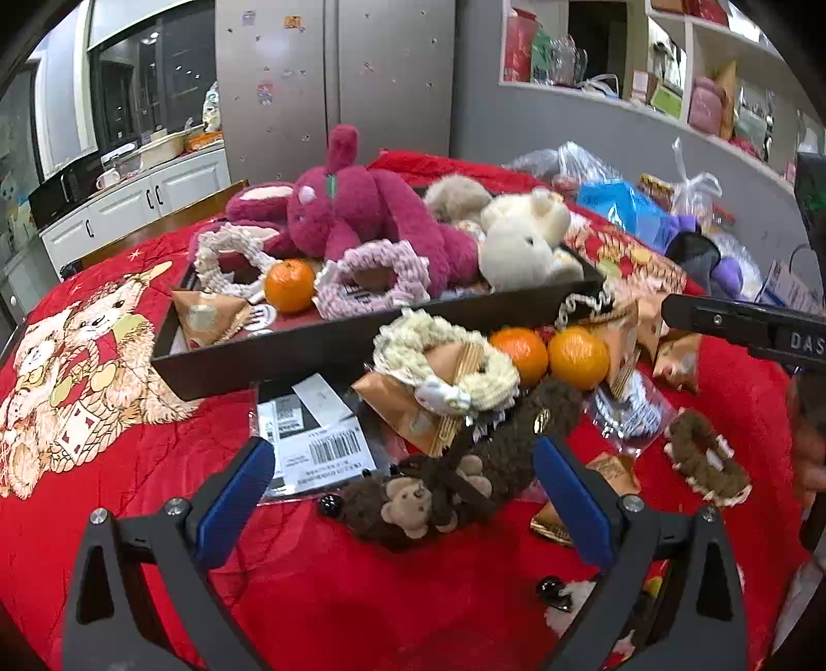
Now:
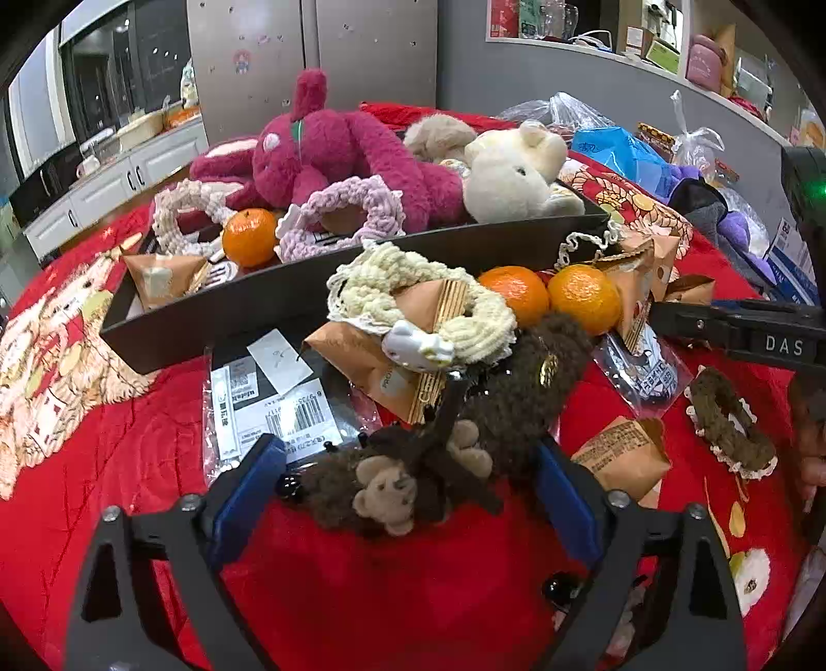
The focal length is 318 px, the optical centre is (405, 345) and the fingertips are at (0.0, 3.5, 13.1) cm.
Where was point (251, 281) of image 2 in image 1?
[298, 331]
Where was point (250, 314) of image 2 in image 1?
[294, 358]
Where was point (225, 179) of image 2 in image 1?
[261, 224]
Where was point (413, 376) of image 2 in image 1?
[436, 419]
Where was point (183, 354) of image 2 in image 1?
[228, 387]
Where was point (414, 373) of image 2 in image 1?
[437, 416]
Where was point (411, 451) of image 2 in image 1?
[428, 470]
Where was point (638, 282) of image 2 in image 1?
[624, 338]
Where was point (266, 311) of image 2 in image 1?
[308, 357]
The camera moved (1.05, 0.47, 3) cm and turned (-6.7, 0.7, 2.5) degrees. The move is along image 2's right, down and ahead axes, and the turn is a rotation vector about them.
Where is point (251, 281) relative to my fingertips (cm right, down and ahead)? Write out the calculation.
Match in image 1: (298, 331)
Lens distortion: too large to triangulate
Depth ≈ 12.3 cm
Right of the camera ≈ -6.6 cm
Down from the camera ≈ -2.8 cm
From the fingertips = (right, down, depth) - fingertips = (-6.6, -2.8, 12.3) - (0.0, 3.5, 13.1) = (-6.6, -6.3, -0.8) cm
If I closed now, would that point be between the fingertips? no
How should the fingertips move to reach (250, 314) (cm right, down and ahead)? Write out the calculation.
Match in image 1: (294, 358)
Lens distortion: too large to triangulate
Depth ≈ 13.6 cm
Right of the camera ≈ -7.3 cm
Down from the camera ≈ -1.4 cm
From the fingertips = (right, down, depth) - fingertips = (-7.3, -1.4, 13.6) - (0.0, 3.5, 13.1) = (-7.3, -4.9, 0.5) cm
If I closed now, would that point be between the fingertips? no
